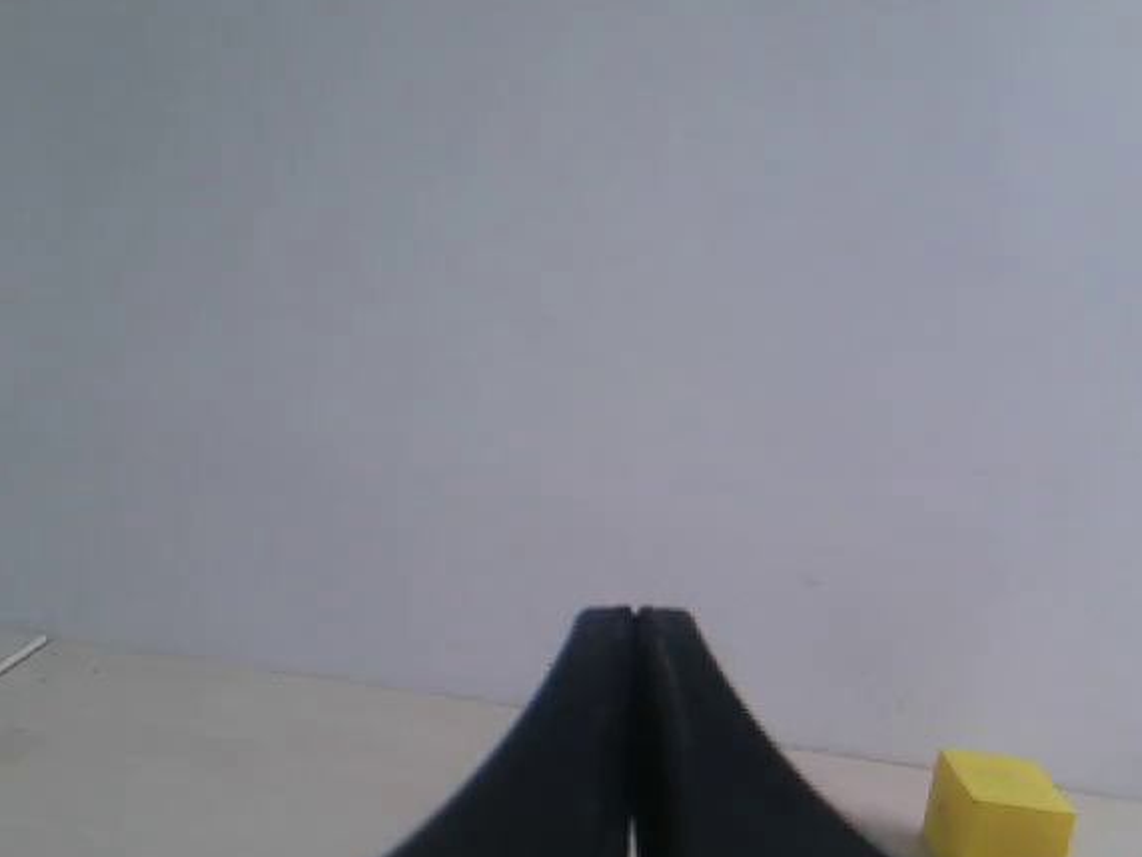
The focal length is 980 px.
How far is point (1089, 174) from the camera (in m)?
0.64
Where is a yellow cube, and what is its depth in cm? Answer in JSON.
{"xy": [999, 822], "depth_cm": 55.2}
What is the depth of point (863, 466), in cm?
67.2
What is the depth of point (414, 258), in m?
0.65
